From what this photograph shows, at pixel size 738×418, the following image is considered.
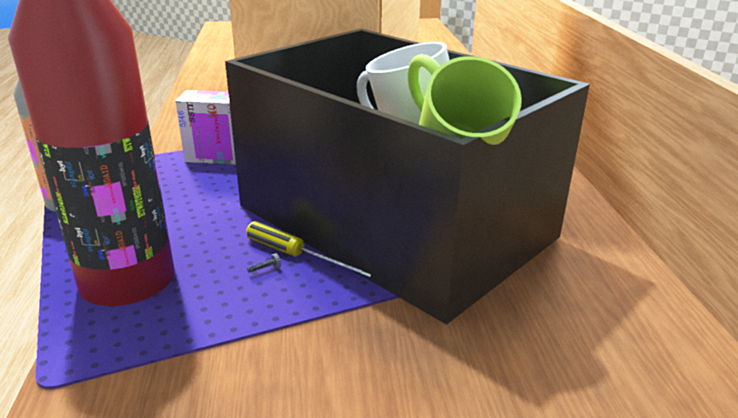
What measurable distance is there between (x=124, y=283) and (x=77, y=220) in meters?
0.070

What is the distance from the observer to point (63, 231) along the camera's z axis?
0.527 meters

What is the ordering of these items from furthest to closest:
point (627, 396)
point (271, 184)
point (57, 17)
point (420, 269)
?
point (271, 184), point (420, 269), point (627, 396), point (57, 17)

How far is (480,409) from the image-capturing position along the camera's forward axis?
0.457m

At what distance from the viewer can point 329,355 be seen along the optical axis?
0.505 m

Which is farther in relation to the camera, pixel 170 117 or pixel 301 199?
pixel 170 117

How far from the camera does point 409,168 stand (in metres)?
0.499

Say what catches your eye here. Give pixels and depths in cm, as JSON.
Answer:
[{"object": "bolt", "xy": [265, 264], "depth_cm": 59.6}, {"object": "screwdriver", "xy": [287, 243], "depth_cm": 61.5}]

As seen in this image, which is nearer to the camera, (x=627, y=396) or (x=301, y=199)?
(x=627, y=396)

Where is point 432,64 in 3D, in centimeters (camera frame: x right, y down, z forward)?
(5.2, -11.9, 50.4)

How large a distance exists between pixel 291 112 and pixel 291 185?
0.081 meters

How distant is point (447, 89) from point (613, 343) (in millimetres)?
258

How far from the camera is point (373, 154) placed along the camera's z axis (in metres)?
0.523

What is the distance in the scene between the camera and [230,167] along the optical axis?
0.801 meters

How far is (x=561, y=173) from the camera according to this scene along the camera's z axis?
0.604 metres

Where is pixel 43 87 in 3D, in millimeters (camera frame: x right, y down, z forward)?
(-240, -89, 453)

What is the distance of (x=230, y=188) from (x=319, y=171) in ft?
0.680

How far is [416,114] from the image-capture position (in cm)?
59.5
